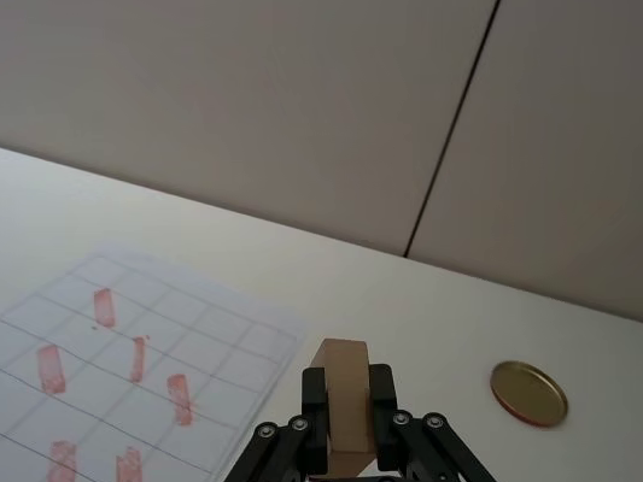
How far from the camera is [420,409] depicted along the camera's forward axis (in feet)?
1.15

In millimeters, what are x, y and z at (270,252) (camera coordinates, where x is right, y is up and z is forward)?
(-49, -12, 468)

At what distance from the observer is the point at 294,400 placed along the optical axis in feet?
1.09

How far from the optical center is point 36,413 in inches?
11.15

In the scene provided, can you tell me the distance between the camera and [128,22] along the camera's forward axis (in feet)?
1.46

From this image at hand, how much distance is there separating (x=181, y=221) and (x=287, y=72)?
177 millimetres

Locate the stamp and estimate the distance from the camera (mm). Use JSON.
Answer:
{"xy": [343, 409], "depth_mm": 158}

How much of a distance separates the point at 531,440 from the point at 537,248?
8.73 inches

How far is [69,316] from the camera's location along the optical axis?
34.8 centimetres

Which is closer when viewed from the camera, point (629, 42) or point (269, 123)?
point (629, 42)

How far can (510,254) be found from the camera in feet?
1.67

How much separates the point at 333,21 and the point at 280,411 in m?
0.32

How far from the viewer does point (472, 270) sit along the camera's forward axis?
528 millimetres

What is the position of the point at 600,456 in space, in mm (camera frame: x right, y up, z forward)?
(212, -164, 348)

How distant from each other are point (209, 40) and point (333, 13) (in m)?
0.12

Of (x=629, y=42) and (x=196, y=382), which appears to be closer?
(x=196, y=382)

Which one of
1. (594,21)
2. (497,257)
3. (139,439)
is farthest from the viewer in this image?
(497,257)

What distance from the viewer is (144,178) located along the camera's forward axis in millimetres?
534
